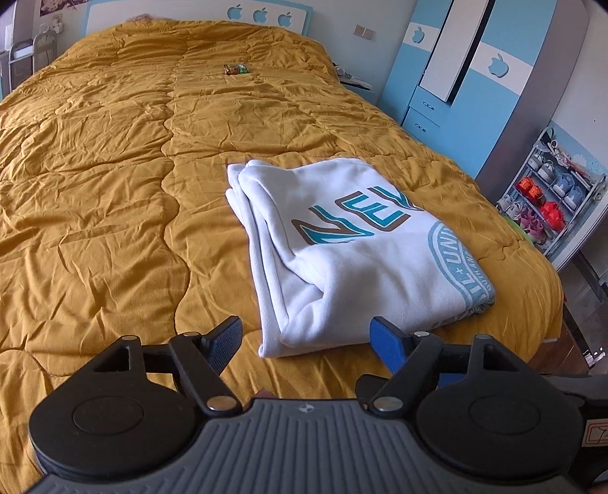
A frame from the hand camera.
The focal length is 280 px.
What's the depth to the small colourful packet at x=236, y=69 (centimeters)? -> 94.5 cm.
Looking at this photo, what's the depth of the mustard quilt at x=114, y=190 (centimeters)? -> 29.7 cm.
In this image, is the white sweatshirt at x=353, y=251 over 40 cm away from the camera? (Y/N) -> N.
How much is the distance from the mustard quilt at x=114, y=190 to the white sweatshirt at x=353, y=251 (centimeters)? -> 30.3 cm.
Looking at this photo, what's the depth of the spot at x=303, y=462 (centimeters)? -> 4.4 cm.
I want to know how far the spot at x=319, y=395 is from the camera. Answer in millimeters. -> 189 mm.
